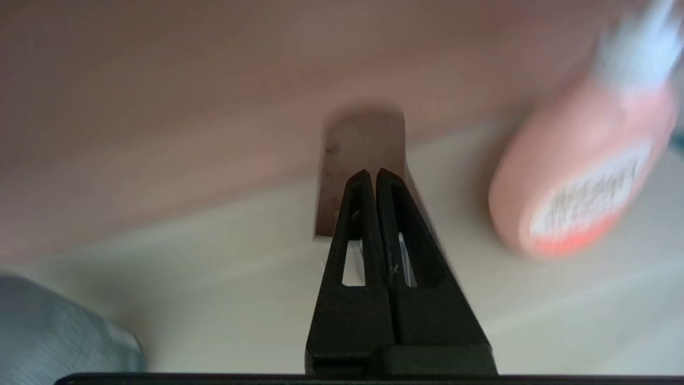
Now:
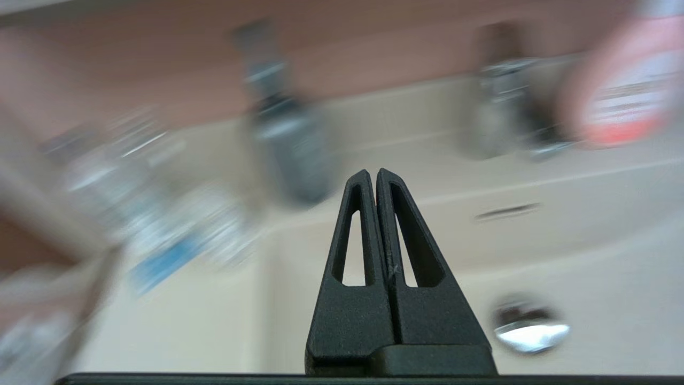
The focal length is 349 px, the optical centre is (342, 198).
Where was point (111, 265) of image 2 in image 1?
out of view
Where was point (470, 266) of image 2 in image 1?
out of view
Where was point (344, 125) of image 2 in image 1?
[170, 277]
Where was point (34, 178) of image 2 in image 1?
out of view
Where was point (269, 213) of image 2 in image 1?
out of view
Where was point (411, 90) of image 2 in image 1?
[261, 216]
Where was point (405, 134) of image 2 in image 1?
[273, 267]
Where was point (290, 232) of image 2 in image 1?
out of view
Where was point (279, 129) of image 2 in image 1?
out of view
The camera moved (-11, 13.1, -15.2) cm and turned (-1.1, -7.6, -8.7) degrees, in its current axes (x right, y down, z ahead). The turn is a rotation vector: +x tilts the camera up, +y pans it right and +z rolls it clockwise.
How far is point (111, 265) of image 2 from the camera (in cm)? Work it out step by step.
Same point in image 1: out of view, so can't triangulate
Depth by eye ≈ 49.9 cm
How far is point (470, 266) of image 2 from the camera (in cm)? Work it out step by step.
Same point in image 1: out of view, so can't triangulate
Depth by eye ≈ 45.4 cm
